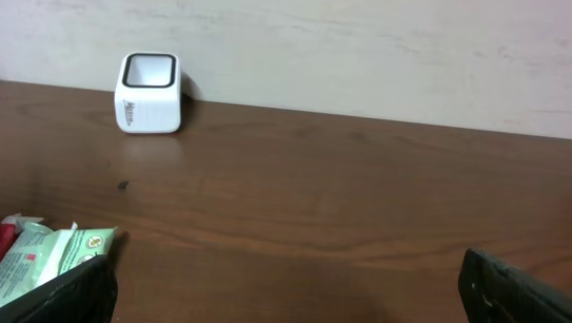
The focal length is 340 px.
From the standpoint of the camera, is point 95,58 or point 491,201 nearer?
point 491,201

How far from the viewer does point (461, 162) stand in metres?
0.51

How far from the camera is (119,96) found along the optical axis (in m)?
0.46

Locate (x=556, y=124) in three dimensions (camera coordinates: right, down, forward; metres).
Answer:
(0.480, -0.066, 0.606)

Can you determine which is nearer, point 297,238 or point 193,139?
point 297,238

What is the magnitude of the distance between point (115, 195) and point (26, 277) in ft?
0.44

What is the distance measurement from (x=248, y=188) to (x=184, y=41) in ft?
1.01

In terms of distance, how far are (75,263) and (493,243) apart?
0.40 m

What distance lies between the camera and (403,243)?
0.35 meters

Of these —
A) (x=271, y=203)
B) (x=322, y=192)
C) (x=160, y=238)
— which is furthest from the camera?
(x=322, y=192)

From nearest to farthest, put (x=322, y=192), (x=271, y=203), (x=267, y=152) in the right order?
(x=271, y=203) < (x=322, y=192) < (x=267, y=152)

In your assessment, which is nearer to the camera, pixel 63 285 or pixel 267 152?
pixel 63 285

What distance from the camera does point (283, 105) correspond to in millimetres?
614

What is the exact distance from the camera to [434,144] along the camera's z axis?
553 mm

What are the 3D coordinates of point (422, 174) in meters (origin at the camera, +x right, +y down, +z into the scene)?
(0.187, 0.018, 0.469)

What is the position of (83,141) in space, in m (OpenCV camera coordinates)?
(-0.277, -0.027, 0.461)

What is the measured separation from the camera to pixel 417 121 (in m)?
0.62

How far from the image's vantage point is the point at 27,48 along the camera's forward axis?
1.927ft

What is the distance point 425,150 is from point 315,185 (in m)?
0.21

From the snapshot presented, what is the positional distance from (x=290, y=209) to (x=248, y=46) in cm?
31.2

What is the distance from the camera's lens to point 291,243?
0.34 metres

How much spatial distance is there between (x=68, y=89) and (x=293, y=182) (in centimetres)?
46.8

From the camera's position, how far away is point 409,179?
0.46 metres
